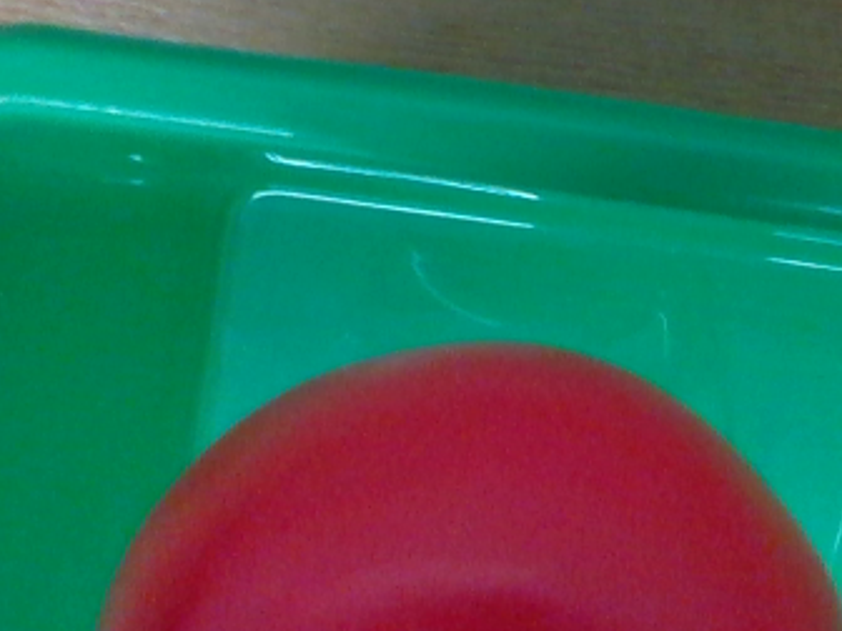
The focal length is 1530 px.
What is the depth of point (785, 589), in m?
0.135
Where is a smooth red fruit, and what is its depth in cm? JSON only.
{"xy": [457, 537], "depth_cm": 12.7}
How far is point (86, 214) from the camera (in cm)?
26.2
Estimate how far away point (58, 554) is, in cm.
27.7
